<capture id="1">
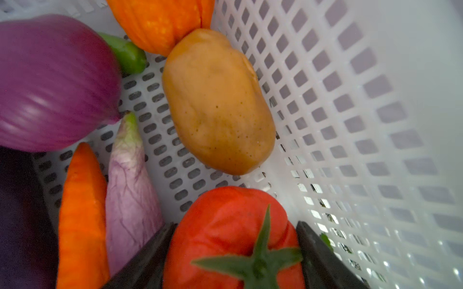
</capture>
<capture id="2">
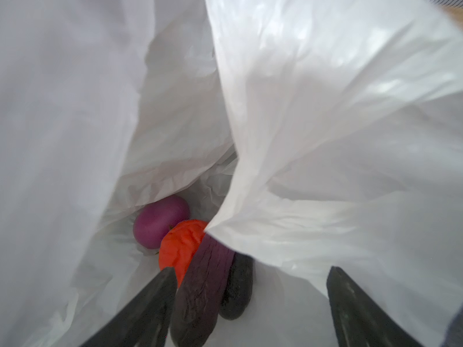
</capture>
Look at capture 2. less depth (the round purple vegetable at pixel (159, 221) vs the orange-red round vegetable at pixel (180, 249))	orange-red round vegetable
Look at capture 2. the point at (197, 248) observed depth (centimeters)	22.3
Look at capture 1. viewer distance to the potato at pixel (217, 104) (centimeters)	8.6
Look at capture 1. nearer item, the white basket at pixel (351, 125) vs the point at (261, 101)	white basket at pixel (351, 125)
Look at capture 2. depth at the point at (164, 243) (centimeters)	25.0
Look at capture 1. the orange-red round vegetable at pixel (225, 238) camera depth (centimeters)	6.2
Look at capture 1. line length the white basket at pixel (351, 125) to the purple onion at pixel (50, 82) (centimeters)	13.8
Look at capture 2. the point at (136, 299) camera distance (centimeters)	7.6
